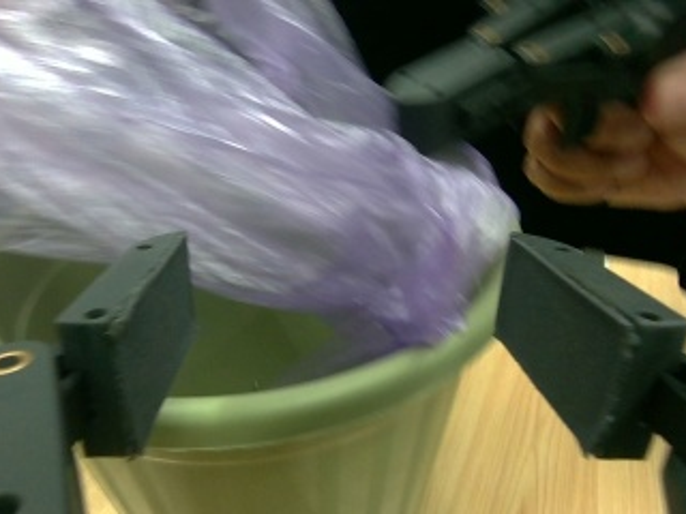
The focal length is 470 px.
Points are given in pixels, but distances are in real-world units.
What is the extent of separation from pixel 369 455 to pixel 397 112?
0.356ft

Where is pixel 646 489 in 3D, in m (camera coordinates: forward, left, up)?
(0.301, -0.187, -0.144)

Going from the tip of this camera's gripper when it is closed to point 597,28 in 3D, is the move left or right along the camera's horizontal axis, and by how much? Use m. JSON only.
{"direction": "right", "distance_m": 0.080}

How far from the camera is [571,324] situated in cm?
8.2

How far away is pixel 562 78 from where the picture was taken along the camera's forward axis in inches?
6.00

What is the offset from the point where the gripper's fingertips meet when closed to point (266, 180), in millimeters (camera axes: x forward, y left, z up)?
(26, 24, 31)

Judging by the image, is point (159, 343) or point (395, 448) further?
point (395, 448)

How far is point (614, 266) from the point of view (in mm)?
516

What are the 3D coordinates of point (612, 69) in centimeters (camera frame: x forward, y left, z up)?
(14.9, -8.3, 5.8)

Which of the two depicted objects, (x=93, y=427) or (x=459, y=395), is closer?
(x=93, y=427)

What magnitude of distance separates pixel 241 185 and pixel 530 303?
0.285 ft

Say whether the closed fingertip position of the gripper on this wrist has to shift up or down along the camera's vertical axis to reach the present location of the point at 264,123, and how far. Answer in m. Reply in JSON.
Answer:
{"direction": "up", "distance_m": 0.050}

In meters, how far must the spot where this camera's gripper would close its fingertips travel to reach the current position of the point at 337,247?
0.030

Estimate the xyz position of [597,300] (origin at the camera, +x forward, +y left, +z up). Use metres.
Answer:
(0.078, -0.041, -0.007)

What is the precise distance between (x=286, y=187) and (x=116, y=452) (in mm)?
88

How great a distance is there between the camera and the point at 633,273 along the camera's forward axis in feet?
1.644

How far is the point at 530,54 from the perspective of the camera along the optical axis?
0.152 m

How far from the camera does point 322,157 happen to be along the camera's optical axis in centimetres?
14.4

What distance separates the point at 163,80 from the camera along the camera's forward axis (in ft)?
0.476

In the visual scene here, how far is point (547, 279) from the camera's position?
0.288 ft

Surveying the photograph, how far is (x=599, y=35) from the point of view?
0.496ft

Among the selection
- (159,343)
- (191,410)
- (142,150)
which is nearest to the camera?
(159,343)

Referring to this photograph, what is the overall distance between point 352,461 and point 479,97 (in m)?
0.121

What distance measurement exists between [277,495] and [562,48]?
0.166 metres

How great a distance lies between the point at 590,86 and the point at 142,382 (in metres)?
0.155

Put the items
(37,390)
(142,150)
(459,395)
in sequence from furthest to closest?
(459,395) → (142,150) → (37,390)

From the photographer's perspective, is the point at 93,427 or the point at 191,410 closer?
the point at 93,427
